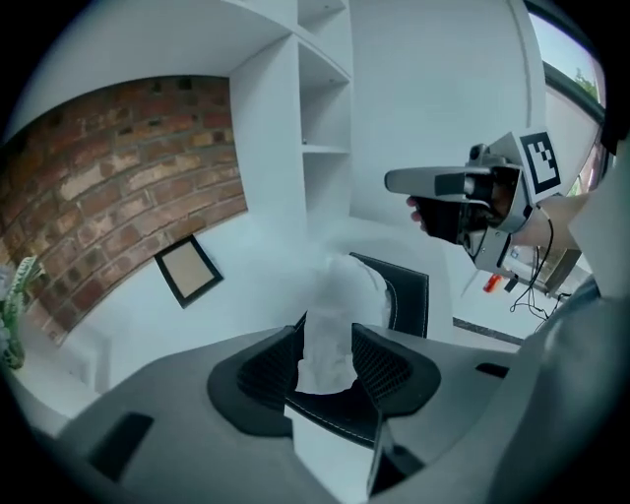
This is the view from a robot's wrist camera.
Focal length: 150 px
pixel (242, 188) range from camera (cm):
46
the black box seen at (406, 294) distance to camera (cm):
16
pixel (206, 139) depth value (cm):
30
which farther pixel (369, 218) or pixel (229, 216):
pixel (369, 218)
